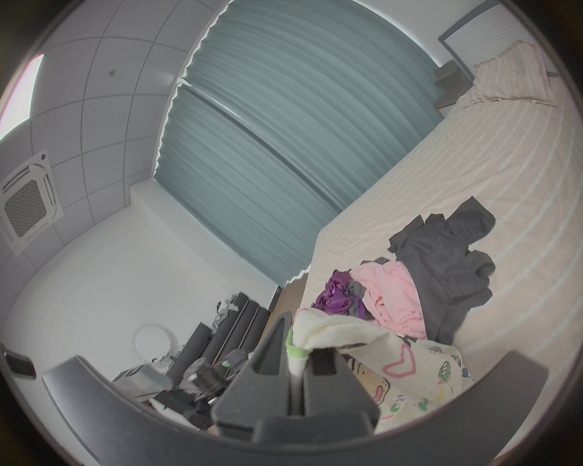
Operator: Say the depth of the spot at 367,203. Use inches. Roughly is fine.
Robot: 40 in.
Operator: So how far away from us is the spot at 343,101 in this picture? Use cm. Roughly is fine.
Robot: 108 cm.
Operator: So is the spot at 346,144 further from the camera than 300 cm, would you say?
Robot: No.
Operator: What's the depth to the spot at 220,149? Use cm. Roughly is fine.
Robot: 158 cm.
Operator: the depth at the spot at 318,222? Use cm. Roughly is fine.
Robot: 178 cm.
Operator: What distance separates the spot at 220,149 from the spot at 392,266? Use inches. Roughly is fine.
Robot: 76 in.
